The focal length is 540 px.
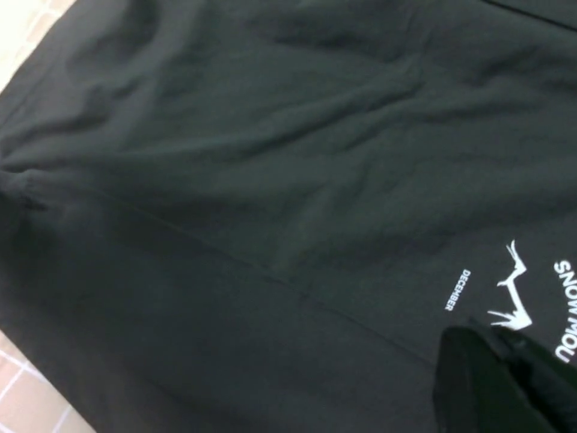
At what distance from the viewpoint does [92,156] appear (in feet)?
1.431

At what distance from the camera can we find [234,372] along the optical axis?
1.138 ft

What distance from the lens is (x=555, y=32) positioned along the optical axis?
37.0cm

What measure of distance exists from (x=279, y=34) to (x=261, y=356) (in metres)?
0.243

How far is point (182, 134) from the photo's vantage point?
419 millimetres

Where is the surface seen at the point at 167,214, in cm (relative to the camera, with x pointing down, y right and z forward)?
(-0.1, -8.9, 39.8)

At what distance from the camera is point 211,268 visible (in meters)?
0.376

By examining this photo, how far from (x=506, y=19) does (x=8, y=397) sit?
1.430 feet

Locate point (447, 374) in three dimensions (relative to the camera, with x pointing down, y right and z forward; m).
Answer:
(0.029, 0.029, 0.099)

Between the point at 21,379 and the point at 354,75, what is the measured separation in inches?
12.83

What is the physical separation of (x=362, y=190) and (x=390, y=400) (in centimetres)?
13.6

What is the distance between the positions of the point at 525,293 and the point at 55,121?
38.3 centimetres

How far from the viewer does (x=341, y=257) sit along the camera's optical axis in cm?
35.7

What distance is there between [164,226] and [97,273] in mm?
62

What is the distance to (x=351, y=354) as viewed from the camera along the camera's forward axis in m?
0.336

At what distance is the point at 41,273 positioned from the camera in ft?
1.352

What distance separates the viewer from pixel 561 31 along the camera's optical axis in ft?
1.217

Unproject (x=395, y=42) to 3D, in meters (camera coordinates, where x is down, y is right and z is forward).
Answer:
(-0.125, 0.077, 0.396)
